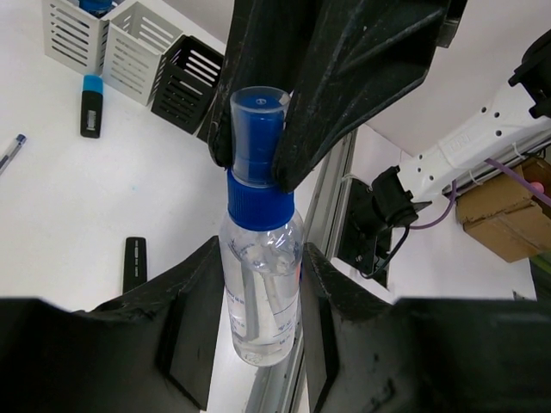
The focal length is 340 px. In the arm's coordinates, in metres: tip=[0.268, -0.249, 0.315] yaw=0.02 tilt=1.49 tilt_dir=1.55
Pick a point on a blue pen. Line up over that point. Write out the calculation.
Blue pen: at (14, 148)
Where the gripper would land: (261, 247)
Gap right in the picture ≈ -0.206 m
Gap up in the picture ≈ 0.218 m
Picture right, in the arm's axes = (cos(yaw), sin(yaw)) = (cos(0.02), sin(0.02)) = (1.000, 0.020)
Picture up, in the arm's axes = (-sin(yaw), cos(yaw)) = (-0.020, 1.000)
Move = gap right * picture right + gap up * picture up = -0.206 * (1.000, 0.020) + 0.218 * (-0.020, 1.000) = (-0.210, 0.214) m
Goal = tip + move = (0.268, -0.249) + (-0.210, 0.214) = (0.058, -0.035) m
Distance to move = sqrt((-0.210)^2 + 0.214^2) = 0.300 m
Lined up before moving (within 0.02 m)? 0.300 >= 0.02, so no
